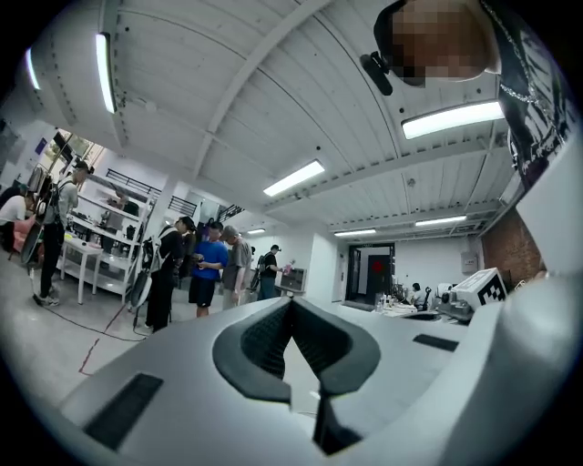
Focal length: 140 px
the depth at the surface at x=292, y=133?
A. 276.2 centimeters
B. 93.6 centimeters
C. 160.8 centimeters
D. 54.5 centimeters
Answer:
C.
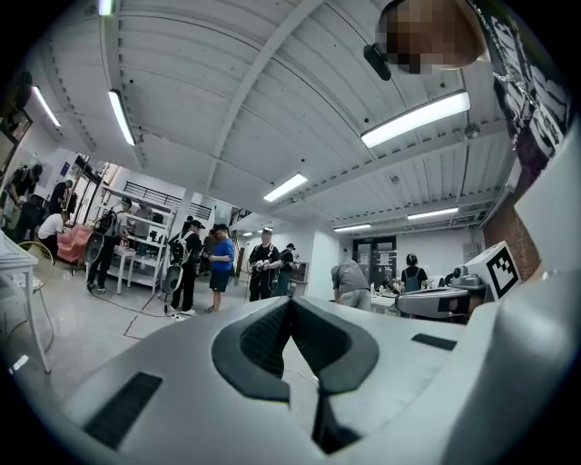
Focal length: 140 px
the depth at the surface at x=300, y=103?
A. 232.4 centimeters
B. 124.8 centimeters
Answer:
B.
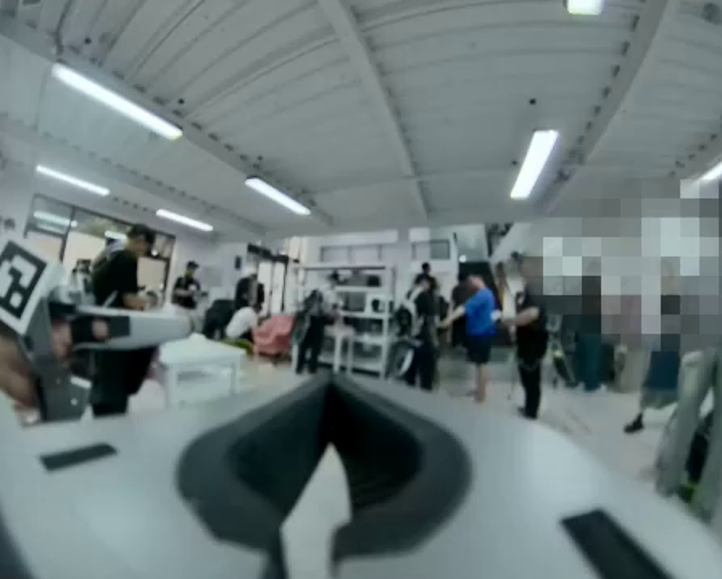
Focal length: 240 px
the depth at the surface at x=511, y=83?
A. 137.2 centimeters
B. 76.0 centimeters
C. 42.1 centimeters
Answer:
A.
